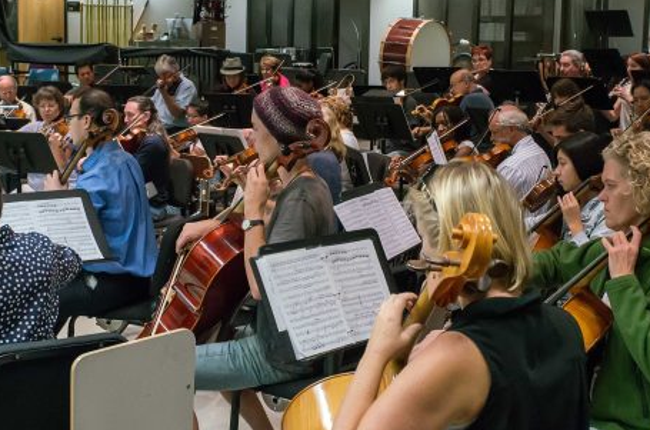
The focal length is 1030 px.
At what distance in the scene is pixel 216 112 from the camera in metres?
8.44

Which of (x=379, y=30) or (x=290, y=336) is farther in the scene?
(x=379, y=30)

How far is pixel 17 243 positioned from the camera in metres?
2.63

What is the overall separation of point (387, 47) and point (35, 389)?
10.1 meters

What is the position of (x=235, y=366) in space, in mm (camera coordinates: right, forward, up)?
(-276, 3166, -463)

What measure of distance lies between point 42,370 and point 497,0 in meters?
11.8

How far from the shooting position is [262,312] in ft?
10.2

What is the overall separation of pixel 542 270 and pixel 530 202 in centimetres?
128

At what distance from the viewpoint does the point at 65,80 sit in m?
12.7

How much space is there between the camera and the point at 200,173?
611 cm

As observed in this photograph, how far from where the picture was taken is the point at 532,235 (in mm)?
3749

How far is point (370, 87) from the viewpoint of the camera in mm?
12141

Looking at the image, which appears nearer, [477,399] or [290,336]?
[477,399]

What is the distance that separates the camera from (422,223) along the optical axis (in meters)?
2.03

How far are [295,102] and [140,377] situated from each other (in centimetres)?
129

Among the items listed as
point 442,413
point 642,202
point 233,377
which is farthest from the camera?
point 233,377

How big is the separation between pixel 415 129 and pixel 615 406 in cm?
430

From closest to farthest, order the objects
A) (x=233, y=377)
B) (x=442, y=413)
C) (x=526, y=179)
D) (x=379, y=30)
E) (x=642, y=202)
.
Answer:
(x=442, y=413), (x=642, y=202), (x=233, y=377), (x=526, y=179), (x=379, y=30)

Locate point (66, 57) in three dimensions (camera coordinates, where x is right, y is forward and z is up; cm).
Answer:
(-333, 1321, 202)

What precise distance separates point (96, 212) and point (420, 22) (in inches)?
340

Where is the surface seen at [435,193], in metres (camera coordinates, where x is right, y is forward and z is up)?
(0.21, 1.94, 0.04)

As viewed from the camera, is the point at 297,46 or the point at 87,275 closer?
the point at 87,275

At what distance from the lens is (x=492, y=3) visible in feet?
44.3
